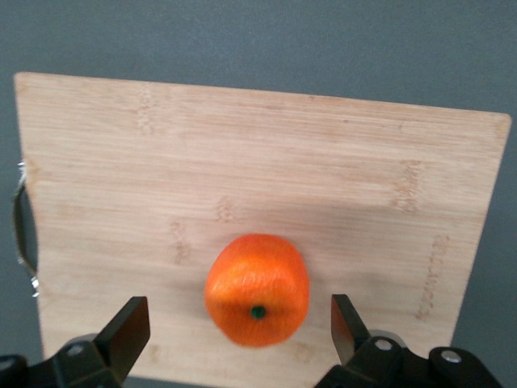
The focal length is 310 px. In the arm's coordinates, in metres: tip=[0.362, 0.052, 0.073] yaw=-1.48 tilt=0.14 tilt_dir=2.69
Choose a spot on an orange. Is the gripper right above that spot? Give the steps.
Orange: pixel (257, 280)
Where the gripper would land: (245, 299)
Error right in the picture ≈ 0.007 m
Error up in the picture ≈ 0.010 m
Picture right, in the arm's axes = (cos(yaw), sin(yaw)) = (cos(-1.48), sin(-1.48)) = (0.091, -0.996)
Picture up, in the arm's axes = (-sin(yaw), cos(yaw)) = (0.996, 0.091)
Move = error right · picture right + error up · picture up = 0.007 · (0.091, -0.996) + 0.010 · (0.996, 0.091) = (0.011, -0.006) m
New position = tip + move = (0.362, 0.052) + (0.011, -0.006) = (0.373, 0.046) m
Distance to move = √(0.011² + (-0.006)²) = 0.013 m
Lined up (within 0.02 m)? 0.013 < 0.02, so yes
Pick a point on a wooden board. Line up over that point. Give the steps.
Wooden board: pixel (149, 174)
Where the gripper would land: (245, 299)
Error right in the picture ≈ -0.072 m
Error up in the picture ≈ 0.066 m
Picture right, in the arm's axes = (cos(yaw), sin(yaw)) = (cos(-1.48), sin(-1.48)) = (0.091, -0.996)
Picture up, in the arm's axes = (-sin(yaw), cos(yaw)) = (0.996, 0.091)
Move = error right · picture right + error up · picture up = -0.072 · (0.091, -0.996) + 0.066 · (0.996, 0.091) = (0.059, 0.078) m
New position = tip + move = (0.362, 0.052) + (0.059, 0.078) = (0.421, 0.130) m
Distance to move = √(0.059² + 0.078²) = 0.098 m
Already lined up (within 0.02 m)? 0.098 ≥ 0.02, so no
